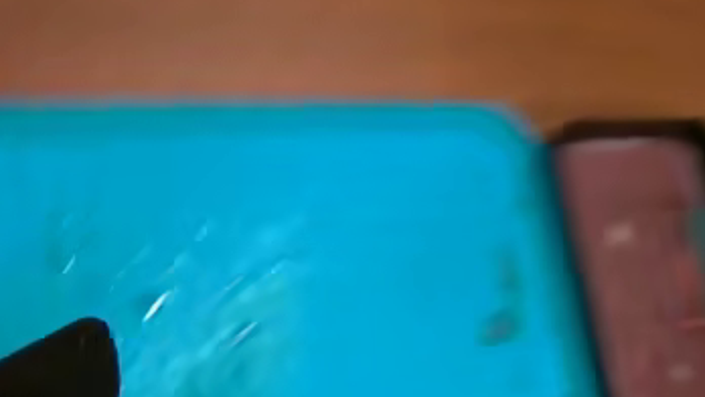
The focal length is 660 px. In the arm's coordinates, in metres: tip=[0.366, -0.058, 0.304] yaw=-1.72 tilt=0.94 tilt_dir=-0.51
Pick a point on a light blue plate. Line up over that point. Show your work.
Light blue plate: at (308, 250)
Where the gripper would land: (178, 384)
Error right in the image ≈ 0.064 m
Error up in the image ≈ 0.078 m
Image right, in the arm's axes = (cos(yaw), sin(yaw)) = (cos(-1.72), sin(-1.72)) = (-0.149, -0.989)
Image up, in the arm's axes = (-sin(yaw), cos(yaw)) = (0.989, -0.149)
Move = error right × image right + error up × image up = 0.064 × (-0.149, -0.989) + 0.078 × (0.989, -0.149) = (0.068, -0.075) m
New position = tip + move = (0.366, -0.058) + (0.068, -0.075) = (0.434, -0.133) m
Length of the move = √(0.068² + (-0.075)²) = 0.101 m
Lined up to begin with (within 0.02 m)? 0.101 ≥ 0.02, so no
